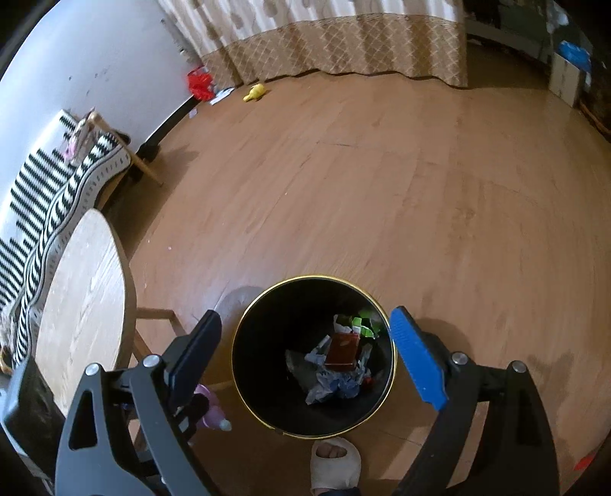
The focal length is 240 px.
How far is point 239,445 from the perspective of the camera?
1.528ft

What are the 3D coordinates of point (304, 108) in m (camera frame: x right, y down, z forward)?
(-0.011, -0.744, 1.075)

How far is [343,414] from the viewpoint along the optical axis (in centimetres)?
33.1

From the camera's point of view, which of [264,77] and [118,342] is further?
[264,77]

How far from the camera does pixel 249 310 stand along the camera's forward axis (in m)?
0.353

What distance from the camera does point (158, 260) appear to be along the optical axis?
2.891 feet

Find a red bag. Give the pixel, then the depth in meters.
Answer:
(199, 83), 1.554 meters

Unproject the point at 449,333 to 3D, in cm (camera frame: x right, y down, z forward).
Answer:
(34.3, 20.2, 46.1)

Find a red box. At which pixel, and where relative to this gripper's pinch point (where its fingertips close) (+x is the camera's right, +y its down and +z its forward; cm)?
(341, 351), offset (7.2, 17.6, 32.4)

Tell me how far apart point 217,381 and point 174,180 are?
109.2cm

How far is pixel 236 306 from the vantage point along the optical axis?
2.187 ft

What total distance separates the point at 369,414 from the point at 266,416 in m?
0.153

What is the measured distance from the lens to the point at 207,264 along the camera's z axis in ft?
2.546

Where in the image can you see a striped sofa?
[46, 198]

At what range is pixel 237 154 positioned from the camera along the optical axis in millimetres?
1042

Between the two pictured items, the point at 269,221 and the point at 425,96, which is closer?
the point at 269,221

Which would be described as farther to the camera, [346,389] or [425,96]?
[425,96]

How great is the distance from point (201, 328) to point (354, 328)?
41.3 cm

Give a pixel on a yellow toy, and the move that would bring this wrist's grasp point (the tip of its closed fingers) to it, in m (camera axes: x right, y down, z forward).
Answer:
[255,92], offset (-0.346, -1.103, 1.168)

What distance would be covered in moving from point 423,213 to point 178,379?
27.35 inches

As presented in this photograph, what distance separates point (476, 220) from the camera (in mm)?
558
